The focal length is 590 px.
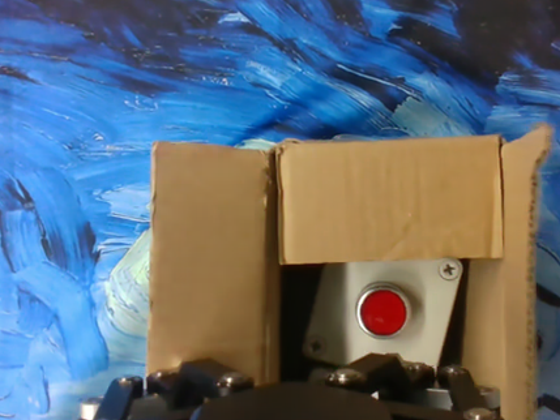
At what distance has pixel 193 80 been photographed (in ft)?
1.340

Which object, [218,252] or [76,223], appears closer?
[218,252]

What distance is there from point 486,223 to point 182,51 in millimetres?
242

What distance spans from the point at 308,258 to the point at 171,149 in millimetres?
84

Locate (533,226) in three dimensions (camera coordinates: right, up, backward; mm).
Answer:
(114, -7, -262)

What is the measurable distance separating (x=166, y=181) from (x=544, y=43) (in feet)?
0.931

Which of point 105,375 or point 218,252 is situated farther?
point 105,375

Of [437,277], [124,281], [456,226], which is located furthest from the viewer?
[124,281]

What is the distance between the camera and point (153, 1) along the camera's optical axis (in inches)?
16.19

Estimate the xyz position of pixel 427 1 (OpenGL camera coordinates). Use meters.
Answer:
(0.102, 0.144, -0.404)

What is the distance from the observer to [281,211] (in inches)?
11.19

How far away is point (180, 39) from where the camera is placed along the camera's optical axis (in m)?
0.410

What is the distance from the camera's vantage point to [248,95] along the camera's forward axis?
0.407 meters

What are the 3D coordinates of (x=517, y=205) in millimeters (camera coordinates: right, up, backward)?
(110, 2, -269)

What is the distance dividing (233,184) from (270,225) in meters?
0.027

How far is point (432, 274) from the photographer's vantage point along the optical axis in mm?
319

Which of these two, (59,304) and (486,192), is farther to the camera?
(59,304)

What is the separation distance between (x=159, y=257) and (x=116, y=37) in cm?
20.1

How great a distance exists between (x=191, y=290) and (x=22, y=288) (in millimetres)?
185

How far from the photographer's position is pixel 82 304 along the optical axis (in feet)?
1.321

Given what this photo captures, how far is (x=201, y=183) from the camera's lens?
0.933 ft

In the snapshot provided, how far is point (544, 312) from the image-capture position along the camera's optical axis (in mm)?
395

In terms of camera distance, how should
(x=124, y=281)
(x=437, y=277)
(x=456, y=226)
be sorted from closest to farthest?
(x=456, y=226), (x=437, y=277), (x=124, y=281)
